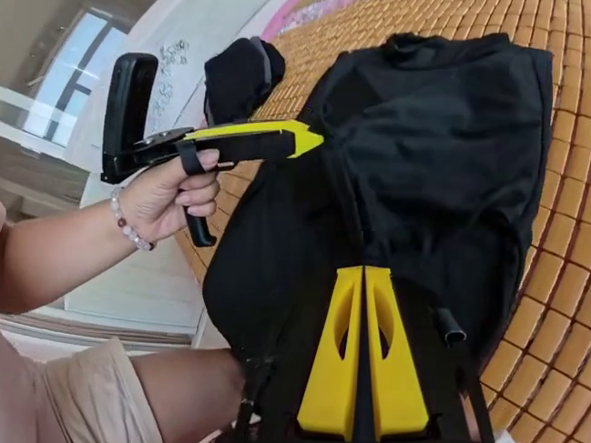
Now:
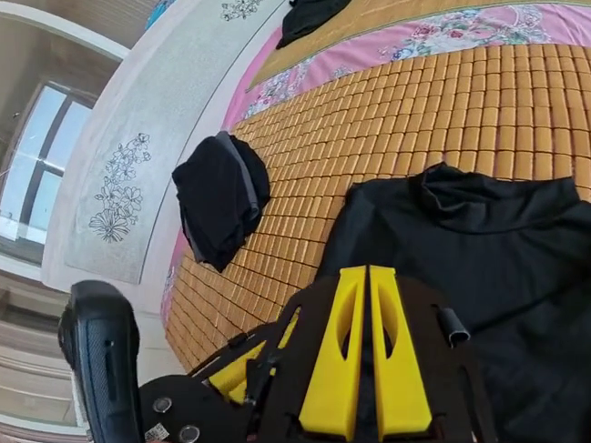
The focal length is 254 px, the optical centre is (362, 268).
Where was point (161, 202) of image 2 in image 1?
[188, 99]
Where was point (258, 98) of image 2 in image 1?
[292, 21]
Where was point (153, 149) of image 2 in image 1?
[190, 55]
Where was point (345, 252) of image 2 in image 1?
[324, 91]
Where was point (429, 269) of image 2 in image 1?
[386, 94]
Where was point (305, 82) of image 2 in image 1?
[333, 6]
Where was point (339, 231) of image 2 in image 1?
[323, 80]
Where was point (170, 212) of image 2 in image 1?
[195, 109]
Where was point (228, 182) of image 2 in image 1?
[250, 67]
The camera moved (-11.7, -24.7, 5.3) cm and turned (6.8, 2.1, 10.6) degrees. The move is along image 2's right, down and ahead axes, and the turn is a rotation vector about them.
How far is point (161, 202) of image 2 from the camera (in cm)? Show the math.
In image 1: (188, 99)
Lens distortion: too large to triangulate
Depth by eye ≈ 92.3 cm
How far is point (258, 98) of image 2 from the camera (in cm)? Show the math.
In image 1: (292, 21)
Lens distortion: too large to triangulate
Depth by eye ≈ 87.6 cm
